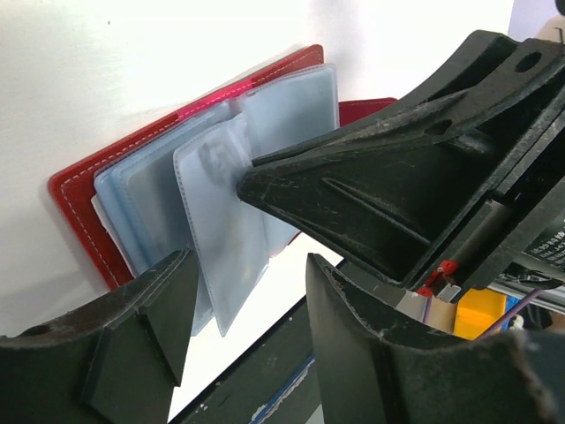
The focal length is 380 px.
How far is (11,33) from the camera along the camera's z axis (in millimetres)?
107

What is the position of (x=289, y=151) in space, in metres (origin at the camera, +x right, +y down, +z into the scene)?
(0.003, -0.026, 0.169)

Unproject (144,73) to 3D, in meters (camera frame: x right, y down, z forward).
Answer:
(-0.053, -0.053, 0.143)

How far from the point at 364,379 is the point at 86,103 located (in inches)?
4.86

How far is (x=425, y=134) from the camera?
0.137 meters

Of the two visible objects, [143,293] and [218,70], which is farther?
[218,70]

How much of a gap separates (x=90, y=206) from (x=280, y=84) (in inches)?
4.23

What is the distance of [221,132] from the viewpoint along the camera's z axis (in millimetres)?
158

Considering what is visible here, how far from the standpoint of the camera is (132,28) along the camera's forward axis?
0.135 metres

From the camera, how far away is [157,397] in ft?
0.311

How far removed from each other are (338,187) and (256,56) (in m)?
0.083

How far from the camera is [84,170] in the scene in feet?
0.435

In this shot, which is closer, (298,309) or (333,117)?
(333,117)

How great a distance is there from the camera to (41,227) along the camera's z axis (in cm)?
12.6

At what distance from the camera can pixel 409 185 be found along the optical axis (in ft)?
0.488

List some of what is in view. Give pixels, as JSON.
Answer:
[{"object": "clear pocket leaf", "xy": [222, 230]}]

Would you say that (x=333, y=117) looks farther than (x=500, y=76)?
Yes

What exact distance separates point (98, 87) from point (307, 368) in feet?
0.884
